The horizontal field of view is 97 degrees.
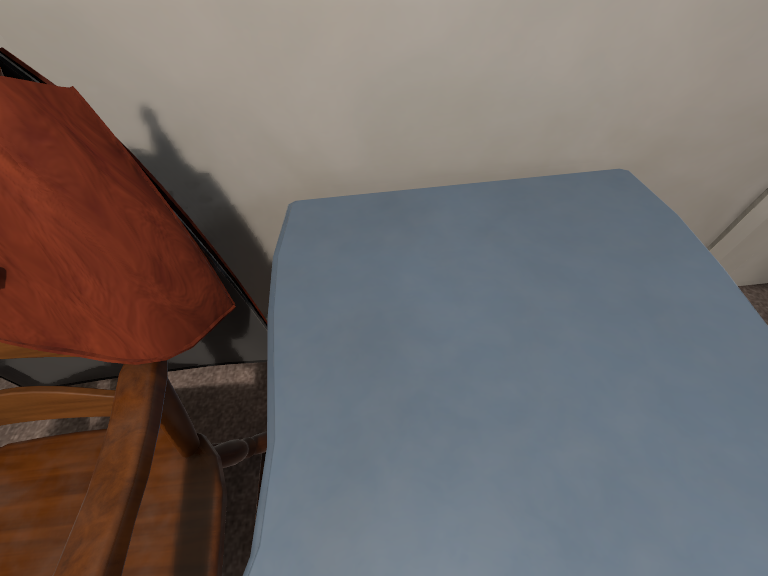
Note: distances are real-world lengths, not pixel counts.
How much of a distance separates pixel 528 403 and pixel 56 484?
0.75 m

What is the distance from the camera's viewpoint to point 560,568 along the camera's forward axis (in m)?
0.31

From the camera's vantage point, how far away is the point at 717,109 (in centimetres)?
66.4

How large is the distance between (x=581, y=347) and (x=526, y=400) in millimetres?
109

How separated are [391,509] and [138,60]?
2.301 ft

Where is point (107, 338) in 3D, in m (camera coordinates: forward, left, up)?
(0.405, 0.328, -0.060)

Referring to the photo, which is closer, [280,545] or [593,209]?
[280,545]

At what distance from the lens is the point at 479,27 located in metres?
0.52

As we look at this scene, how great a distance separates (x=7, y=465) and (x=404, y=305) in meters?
0.74

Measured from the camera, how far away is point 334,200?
2.104 feet

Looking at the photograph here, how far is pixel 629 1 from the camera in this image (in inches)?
20.18

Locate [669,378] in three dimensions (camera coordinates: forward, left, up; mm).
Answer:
(408, -341, -108)

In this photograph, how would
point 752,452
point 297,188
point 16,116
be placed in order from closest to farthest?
point 16,116 → point 752,452 → point 297,188

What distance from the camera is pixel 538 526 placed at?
1.077 ft

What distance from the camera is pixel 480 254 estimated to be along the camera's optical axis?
54.2 cm

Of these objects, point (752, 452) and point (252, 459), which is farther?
point (252, 459)

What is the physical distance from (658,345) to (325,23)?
0.64 m

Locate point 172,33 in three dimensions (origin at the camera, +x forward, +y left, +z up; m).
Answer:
(0.493, 0.305, 0.367)

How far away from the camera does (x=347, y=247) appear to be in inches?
22.27

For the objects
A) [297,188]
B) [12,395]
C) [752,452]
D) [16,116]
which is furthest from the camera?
[297,188]

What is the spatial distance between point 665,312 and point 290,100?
2.148ft

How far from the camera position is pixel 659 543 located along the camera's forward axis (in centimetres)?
31.6

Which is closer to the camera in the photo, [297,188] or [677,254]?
[677,254]
